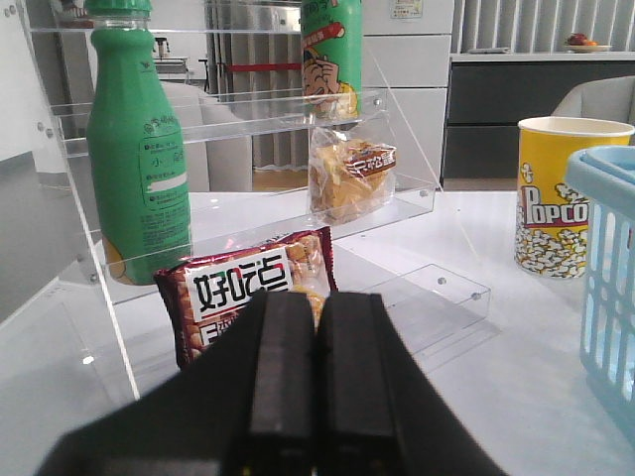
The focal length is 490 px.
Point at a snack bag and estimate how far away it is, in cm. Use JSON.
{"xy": [205, 290], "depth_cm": 33.7}
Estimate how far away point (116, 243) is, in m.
0.356
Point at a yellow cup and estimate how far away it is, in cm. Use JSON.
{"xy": [552, 212], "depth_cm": 56.0}
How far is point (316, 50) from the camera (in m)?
0.506
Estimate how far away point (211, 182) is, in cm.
165.7
